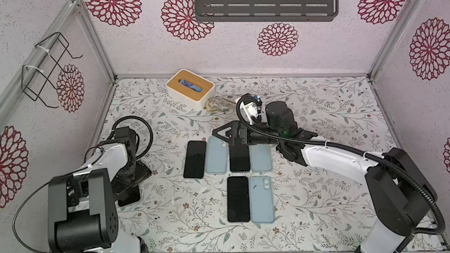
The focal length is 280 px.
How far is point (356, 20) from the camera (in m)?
1.079
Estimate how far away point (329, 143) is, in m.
0.603
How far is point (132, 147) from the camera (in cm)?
71.5
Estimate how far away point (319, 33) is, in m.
1.127
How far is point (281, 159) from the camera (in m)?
0.978
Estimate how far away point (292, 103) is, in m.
1.142
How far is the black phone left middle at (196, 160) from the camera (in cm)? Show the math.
True size ≈ 13.6 cm
Opposite edges: (193, 178), (198, 141)
Size in pixels = sqrt((198 - 193)^2 + (178 - 141)^2) = 37 px
Distance = focal length * true size / size in pixels = 280 * 13.6 / 37 = 102.9 cm
